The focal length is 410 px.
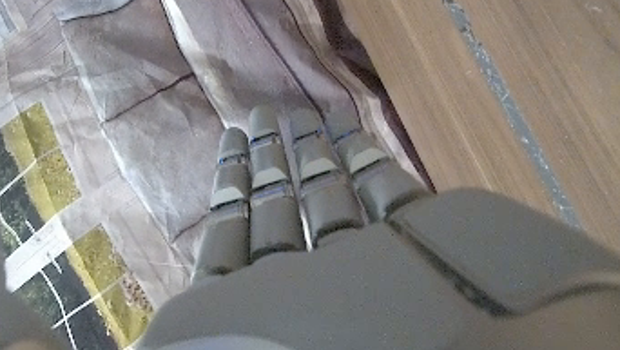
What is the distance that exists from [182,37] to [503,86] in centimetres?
43.8

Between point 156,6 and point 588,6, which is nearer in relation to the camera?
point 588,6

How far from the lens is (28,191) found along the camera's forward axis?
49.4cm

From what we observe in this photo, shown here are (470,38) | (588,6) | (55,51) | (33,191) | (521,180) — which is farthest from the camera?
(55,51)

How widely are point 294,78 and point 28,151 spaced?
0.38m

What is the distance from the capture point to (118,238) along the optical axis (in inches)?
20.16

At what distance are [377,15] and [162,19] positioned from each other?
0.32m

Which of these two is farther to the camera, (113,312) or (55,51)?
(55,51)

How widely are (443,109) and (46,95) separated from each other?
1.678 ft

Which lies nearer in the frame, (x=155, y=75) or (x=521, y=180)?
(x=521, y=180)

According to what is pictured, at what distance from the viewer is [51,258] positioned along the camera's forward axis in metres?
0.51

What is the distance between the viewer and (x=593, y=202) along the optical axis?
26.0 cm

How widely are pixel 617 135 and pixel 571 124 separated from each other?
2.7 centimetres

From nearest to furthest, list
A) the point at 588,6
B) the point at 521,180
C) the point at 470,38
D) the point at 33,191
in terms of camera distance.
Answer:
the point at 588,6 < the point at 470,38 < the point at 521,180 < the point at 33,191

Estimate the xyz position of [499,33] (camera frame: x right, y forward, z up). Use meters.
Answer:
(0.110, 0.266, 0.079)

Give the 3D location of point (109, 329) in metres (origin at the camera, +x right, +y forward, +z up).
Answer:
(-0.268, 0.507, -0.188)

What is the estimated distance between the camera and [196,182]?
53.9cm

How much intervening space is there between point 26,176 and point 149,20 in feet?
0.89

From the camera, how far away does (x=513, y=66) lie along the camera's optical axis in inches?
10.61

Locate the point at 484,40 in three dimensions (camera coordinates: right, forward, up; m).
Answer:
(0.109, 0.284, 0.080)

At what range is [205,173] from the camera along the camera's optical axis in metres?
0.54

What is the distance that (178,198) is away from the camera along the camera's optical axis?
1.767 ft

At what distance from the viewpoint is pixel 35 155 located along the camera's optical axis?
498 mm
